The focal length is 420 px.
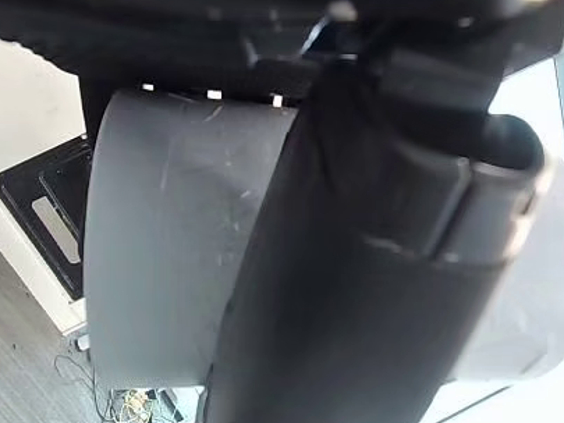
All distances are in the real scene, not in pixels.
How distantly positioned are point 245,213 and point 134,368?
0.041 meters

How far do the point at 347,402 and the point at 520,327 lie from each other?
0.060m

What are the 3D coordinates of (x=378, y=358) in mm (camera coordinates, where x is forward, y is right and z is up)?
(63, 14, -21)

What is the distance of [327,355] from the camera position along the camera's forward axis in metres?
0.064

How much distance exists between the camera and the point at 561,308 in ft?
0.356

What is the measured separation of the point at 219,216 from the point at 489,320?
2.70 inches

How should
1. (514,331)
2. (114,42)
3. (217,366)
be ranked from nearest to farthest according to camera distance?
(114,42)
(217,366)
(514,331)

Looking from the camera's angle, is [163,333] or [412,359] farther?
[163,333]

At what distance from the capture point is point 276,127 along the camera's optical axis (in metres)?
0.092

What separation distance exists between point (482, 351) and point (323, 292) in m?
0.065

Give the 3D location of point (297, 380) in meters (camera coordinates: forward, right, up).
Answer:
(0.066, 0.002, -0.026)

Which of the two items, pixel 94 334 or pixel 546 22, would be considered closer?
pixel 546 22

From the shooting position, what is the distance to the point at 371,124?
0.053 metres

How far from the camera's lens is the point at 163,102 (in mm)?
91

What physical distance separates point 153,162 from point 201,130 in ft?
0.040

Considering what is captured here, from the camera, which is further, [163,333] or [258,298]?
[163,333]

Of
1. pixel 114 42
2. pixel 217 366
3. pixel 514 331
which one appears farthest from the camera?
pixel 514 331

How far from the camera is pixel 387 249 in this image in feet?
0.181

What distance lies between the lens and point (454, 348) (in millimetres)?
63

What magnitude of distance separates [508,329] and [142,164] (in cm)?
9.3

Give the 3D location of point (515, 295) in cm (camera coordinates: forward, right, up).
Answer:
(10.6, 5.5, -2.0)

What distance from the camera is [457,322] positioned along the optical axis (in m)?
0.060

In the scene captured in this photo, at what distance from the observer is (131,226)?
0.083 meters
